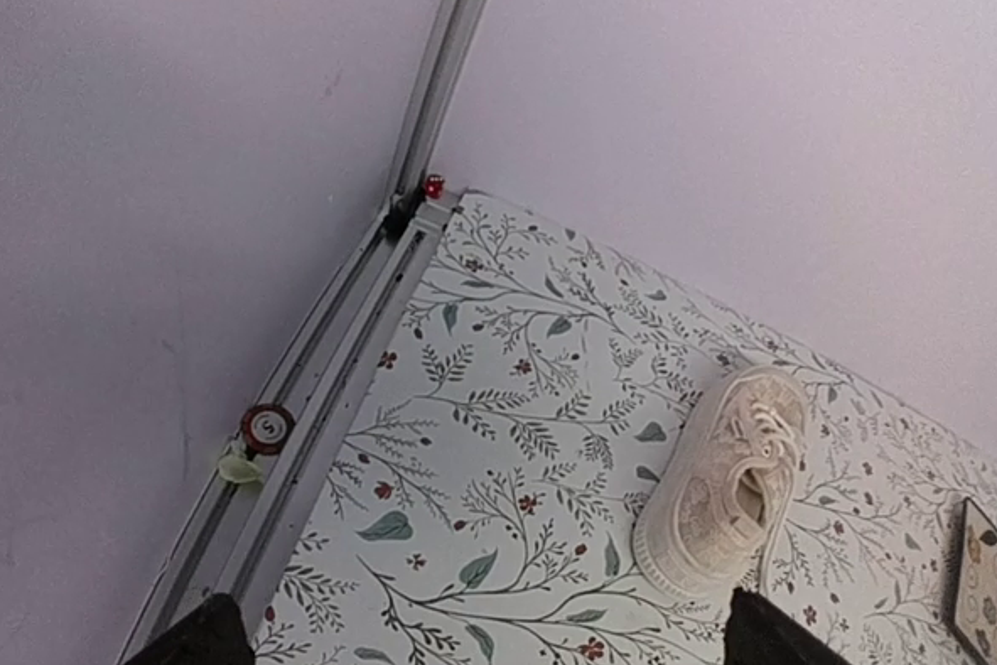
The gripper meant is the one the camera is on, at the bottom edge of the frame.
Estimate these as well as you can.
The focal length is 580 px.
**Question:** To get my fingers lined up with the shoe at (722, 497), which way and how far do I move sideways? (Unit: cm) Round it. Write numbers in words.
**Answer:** fifteen centimetres right

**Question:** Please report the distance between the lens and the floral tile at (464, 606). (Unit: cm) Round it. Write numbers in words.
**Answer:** thirty-two centimetres

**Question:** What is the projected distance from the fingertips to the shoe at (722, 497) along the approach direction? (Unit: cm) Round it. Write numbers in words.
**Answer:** twenty centimetres

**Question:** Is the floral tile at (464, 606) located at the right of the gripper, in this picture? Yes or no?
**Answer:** no

